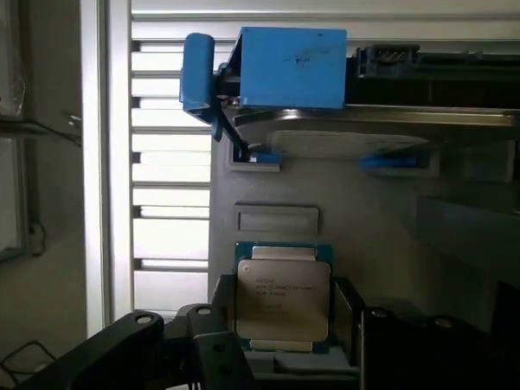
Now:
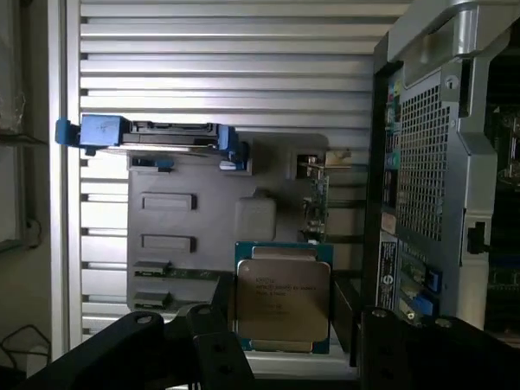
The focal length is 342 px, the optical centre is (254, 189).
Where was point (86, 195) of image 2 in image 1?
[141, 208]
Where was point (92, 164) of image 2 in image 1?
[146, 161]
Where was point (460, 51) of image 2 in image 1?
out of view
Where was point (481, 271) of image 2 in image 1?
out of view
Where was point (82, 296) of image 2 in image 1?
hidden
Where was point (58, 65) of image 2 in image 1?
[95, 4]
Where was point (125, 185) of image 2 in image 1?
[205, 192]
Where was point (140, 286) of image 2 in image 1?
hidden
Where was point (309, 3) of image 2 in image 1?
out of view
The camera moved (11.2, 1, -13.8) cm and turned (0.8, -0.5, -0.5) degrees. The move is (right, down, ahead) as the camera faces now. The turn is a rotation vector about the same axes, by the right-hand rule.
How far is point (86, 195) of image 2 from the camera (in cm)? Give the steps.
In image 1: (141, 208)
Lens distortion: small
Without the rotation = (141, 208) rotated by (-0.8, 0.5, 0.5) degrees = (144, 212)
Parallax in x = 144 - 86 = 58 px
Pixels from centre = 144 - 254 = -110 px
Depth = (focal length * move right - pixels from centre * move ahead) / parallax = (342 * 11.2 - (-110) * (-13.8)) / 58 = (3830.4 - 1518) / 58 = 2312.4 / 58 = 39.9 cm
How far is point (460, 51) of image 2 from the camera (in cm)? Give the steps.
In image 1: out of view, so can't triangulate
Depth by eye: about 20.7 cm
